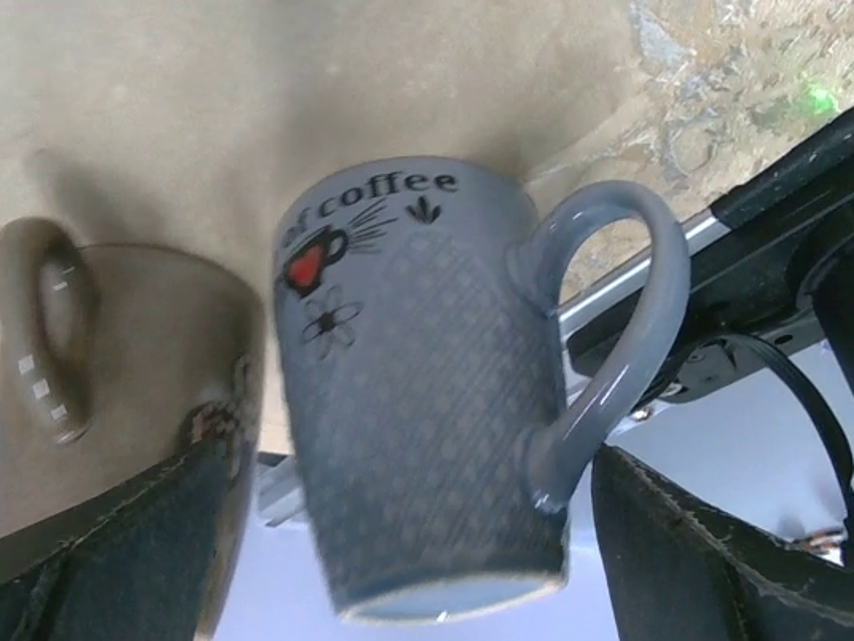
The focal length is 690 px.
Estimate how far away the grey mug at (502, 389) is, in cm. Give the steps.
Actual size ≈ 7.1 cm
Endpoints: (285, 389), (644, 389)
Apparent size = 644 - 285 = 359 px
Depth = focal length × actual size / apparent size = 690 × 7.1 / 359 = 13.6 cm
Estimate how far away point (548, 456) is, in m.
0.123
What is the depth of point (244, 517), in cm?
16.9
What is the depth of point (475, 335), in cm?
13.1
